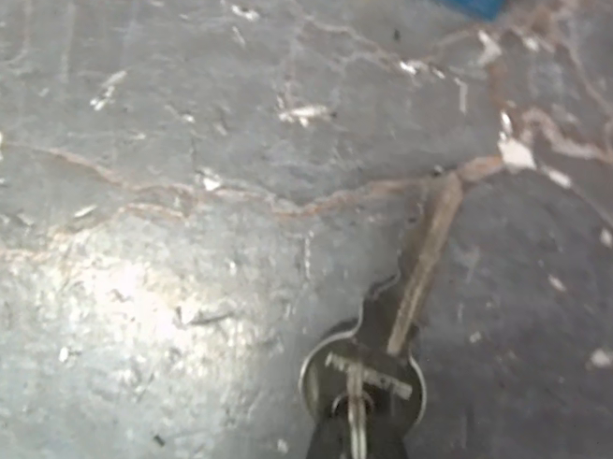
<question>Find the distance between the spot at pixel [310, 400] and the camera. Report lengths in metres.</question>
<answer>From the viewpoint of this photo, the spot at pixel [310, 400] is 0.107 m away.</answer>
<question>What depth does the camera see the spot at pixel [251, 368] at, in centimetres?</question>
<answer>Seen from the camera, the spot at pixel [251, 368] lies at a depth of 10.8 cm.</answer>
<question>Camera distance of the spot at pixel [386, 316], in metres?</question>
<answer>Along the camera's viewing axis, the spot at pixel [386, 316] is 0.102 m out.</answer>
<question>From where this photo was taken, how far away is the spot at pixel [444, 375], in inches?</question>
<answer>Measured from the camera, the spot at pixel [444, 375] is 4.0 in away.</answer>
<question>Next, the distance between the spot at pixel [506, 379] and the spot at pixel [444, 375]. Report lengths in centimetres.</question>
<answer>As the crow flies, the spot at pixel [506, 379] to the spot at pixel [444, 375] is 1.0 cm.</answer>
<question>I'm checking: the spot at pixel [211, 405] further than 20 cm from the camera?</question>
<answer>No.</answer>
